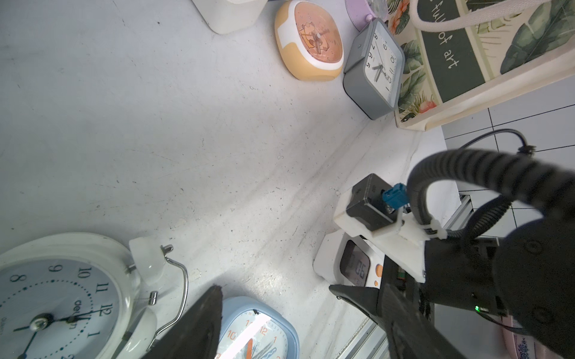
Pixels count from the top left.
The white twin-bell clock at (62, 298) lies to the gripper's left.
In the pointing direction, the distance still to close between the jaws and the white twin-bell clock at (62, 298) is 0.4 in.
